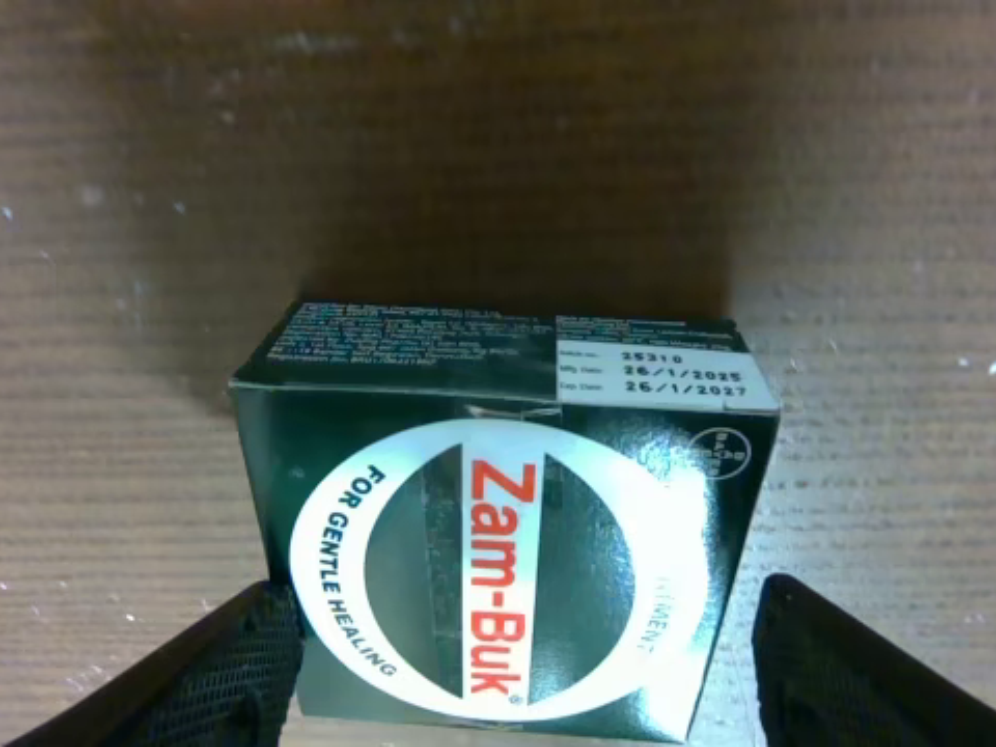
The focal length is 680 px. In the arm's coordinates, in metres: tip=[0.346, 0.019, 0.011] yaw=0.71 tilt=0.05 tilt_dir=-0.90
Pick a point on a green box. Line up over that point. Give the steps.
Green box: at (507, 463)
Spot straight below the gripper: (502, 612)
Error right in the picture ~ 0.000 m
Error up in the picture ~ 0.029 m
Picture right, in the arm's axes = (cos(yaw), sin(yaw)) = (cos(0.71), sin(0.71)) = (0.758, 0.652)
Picture up, in the arm's axes = (-sin(yaw), cos(yaw)) = (-0.652, 0.758)
Move = error right * picture right + error up * picture up = 0.000 * (0.758, 0.652) + 0.029 * (-0.652, 0.758) = (-0.019, 0.022) m
New position = tip + move = (0.346, 0.019) + (-0.019, 0.022) = (0.327, 0.041) m
Distance to move = sqrt((-0.019)**2 + 0.022**2) = 0.029 m
Lined up before the move (within 0.02 m)? 0.029 >= 0.02, so no
